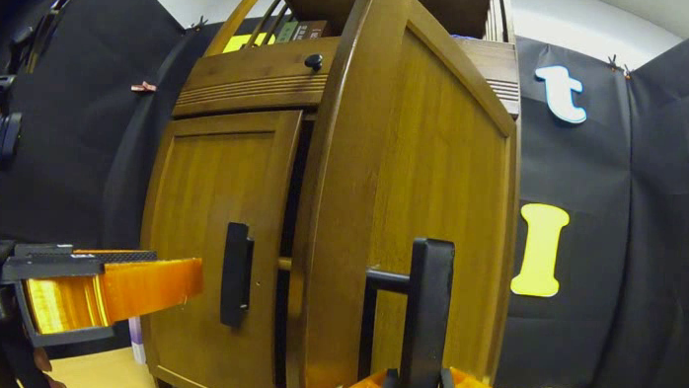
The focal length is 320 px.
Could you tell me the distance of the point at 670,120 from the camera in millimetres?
583

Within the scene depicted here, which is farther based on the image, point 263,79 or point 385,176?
point 263,79

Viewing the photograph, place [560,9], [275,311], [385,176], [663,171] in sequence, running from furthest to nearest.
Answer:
[560,9] → [663,171] → [275,311] → [385,176]

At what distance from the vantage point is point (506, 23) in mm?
400

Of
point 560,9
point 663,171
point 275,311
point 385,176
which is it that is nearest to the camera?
point 385,176

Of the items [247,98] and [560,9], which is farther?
[560,9]

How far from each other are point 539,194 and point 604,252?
1.078ft

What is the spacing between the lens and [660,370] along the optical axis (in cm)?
41.0

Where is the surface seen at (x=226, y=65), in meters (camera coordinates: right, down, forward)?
(-0.221, -0.259, 0.499)

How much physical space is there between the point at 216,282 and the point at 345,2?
84.6 cm

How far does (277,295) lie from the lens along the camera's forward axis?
396mm

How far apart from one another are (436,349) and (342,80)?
14.3 centimetres

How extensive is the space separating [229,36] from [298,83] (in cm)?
33.9

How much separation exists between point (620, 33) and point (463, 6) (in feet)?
5.243

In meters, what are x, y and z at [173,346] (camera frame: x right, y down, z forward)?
(-0.303, 0.265, 0.415)

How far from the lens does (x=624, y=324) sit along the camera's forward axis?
641 millimetres

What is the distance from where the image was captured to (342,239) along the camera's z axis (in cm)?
13.9

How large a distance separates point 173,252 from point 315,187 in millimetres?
408

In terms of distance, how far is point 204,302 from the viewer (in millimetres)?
404

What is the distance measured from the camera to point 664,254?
555 mm

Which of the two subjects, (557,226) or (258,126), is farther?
(557,226)

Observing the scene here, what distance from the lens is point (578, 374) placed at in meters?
0.692

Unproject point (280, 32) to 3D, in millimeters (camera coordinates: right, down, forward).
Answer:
(-203, -513, 775)
